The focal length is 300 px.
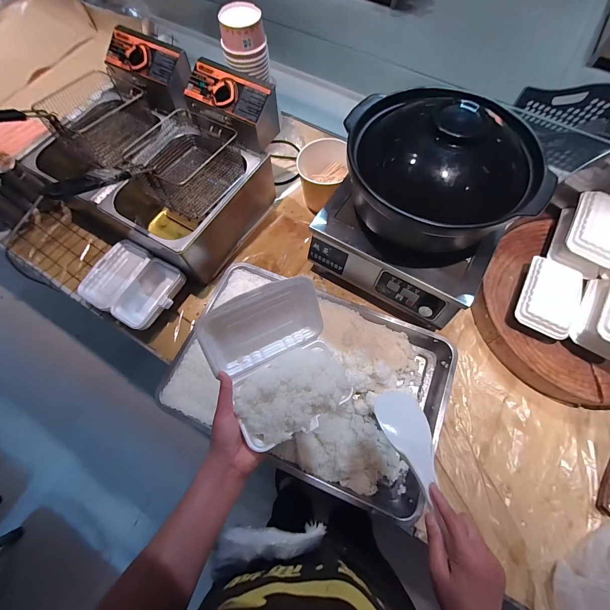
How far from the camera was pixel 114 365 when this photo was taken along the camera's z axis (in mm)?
1427

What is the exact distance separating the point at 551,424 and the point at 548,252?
383mm

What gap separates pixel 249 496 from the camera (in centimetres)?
120.6

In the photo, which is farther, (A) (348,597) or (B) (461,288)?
(B) (461,288)

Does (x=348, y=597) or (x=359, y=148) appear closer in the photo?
(x=348, y=597)

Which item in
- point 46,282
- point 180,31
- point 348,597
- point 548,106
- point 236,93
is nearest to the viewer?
point 348,597

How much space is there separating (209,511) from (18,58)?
1737 mm

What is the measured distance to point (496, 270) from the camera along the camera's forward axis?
71.5 centimetres

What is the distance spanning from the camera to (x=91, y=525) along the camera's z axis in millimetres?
1248

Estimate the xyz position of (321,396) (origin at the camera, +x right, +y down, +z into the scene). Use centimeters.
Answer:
(2.4, 13.2, 42.7)

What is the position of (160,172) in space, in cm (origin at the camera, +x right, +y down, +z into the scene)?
(-35.3, -32.2, 72.0)

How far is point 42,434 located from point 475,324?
181.9cm

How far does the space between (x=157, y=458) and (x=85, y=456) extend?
13.22 inches

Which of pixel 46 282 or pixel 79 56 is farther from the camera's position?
pixel 79 56

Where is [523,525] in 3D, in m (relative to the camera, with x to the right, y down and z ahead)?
(0.425, 0.428, 0.576)

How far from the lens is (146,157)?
28.86 inches

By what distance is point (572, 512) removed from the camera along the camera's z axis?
58.9 cm

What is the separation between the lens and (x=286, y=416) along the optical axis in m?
0.415

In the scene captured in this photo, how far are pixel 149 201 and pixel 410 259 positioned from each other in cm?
67.1

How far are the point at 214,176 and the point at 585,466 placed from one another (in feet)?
3.421

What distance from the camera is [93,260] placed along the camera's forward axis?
81.5 cm

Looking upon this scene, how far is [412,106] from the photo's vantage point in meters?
0.560

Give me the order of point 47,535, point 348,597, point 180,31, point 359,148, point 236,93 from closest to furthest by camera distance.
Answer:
1. point 348,597
2. point 359,148
3. point 236,93
4. point 180,31
5. point 47,535
